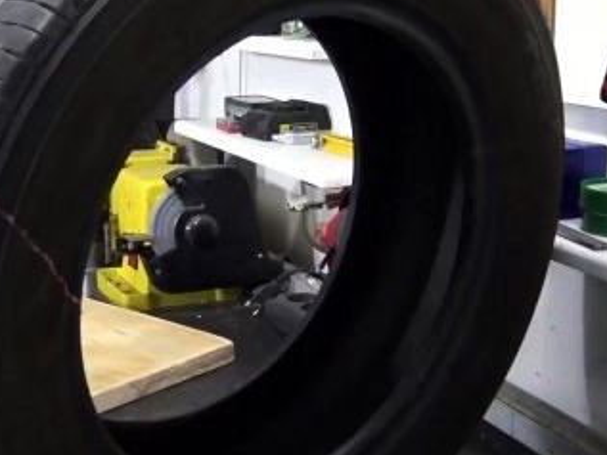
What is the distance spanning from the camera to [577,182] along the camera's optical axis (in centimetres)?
131

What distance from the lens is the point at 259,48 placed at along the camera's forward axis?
1.90 meters

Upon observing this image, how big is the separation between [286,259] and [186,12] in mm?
1302

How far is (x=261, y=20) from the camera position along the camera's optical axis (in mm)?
686

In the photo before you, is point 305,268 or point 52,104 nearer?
point 52,104

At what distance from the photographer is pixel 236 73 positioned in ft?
7.02

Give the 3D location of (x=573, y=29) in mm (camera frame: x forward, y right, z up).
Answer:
(1338, 311, 231)

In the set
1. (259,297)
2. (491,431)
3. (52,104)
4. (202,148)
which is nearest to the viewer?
(52,104)

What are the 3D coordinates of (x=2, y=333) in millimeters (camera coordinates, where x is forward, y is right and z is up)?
(613, -169, -60)

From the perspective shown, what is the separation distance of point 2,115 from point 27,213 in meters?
0.06

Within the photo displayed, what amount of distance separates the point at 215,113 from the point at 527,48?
145 centimetres

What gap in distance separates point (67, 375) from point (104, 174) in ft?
0.42

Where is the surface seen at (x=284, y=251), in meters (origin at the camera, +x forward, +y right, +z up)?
(1.98, -0.03, -0.04)

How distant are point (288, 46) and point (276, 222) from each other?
0.36 metres

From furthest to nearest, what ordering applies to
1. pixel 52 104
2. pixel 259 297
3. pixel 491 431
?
pixel 259 297 > pixel 491 431 > pixel 52 104

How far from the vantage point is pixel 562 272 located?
1.40m

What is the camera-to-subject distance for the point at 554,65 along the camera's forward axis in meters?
0.86

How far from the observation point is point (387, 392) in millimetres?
935

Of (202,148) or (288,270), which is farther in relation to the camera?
(202,148)

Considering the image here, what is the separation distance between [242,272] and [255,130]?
244 millimetres

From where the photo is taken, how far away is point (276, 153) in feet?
5.51

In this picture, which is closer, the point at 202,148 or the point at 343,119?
the point at 343,119

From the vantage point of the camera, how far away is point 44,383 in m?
0.65
